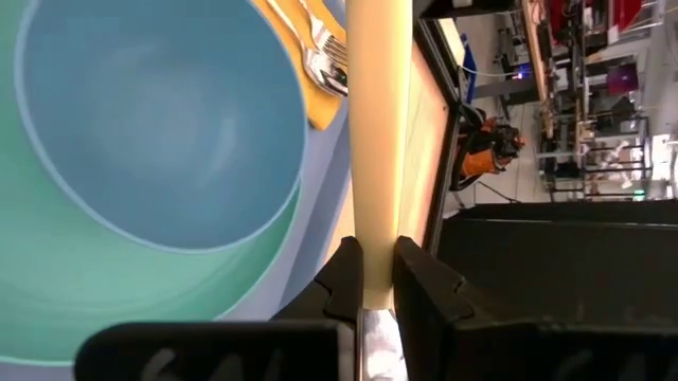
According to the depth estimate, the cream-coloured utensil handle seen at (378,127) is 3.3 in from the camera.
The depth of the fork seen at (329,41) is 14.5 in.
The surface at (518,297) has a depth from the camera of 81.8 in.
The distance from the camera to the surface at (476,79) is 118.9 in.
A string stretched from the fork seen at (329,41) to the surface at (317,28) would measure 0.8 in.
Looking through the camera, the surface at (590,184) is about 162.2 in away.
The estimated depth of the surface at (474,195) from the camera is 135.5 in.
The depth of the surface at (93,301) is 7.7 in.
